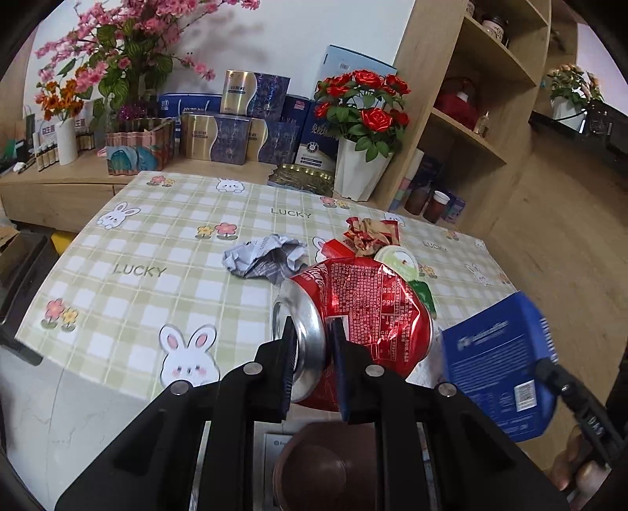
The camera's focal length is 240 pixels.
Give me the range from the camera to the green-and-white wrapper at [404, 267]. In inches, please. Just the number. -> 14.7
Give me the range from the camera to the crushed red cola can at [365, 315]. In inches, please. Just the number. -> 5.0
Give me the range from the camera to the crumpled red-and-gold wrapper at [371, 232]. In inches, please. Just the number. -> 16.2
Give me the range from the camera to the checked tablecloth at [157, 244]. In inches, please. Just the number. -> 13.9
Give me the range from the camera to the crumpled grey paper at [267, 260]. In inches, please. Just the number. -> 13.7
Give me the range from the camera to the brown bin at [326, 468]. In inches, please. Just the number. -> 15.0
